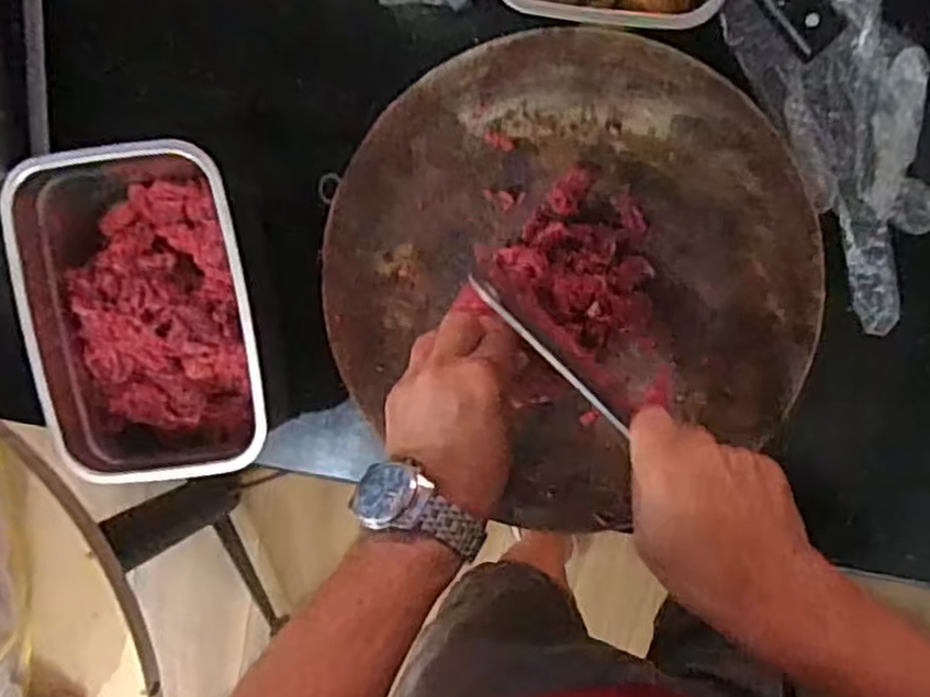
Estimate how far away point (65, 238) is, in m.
0.53
